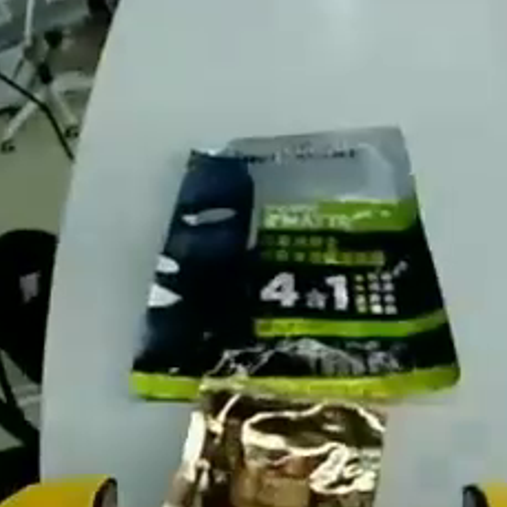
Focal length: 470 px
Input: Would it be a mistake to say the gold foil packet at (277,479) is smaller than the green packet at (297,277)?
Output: no
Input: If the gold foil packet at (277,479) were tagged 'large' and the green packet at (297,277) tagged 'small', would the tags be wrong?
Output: yes
